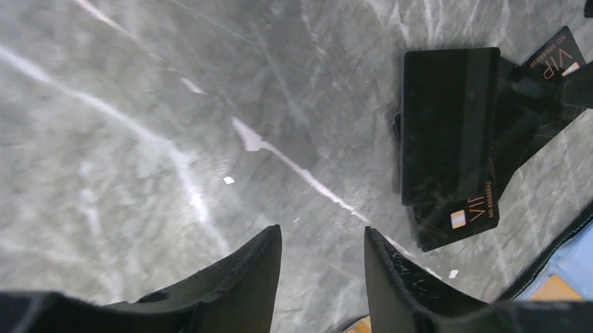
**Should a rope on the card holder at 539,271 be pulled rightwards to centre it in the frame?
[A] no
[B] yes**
A

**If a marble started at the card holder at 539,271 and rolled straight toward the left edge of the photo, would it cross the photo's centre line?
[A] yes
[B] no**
A

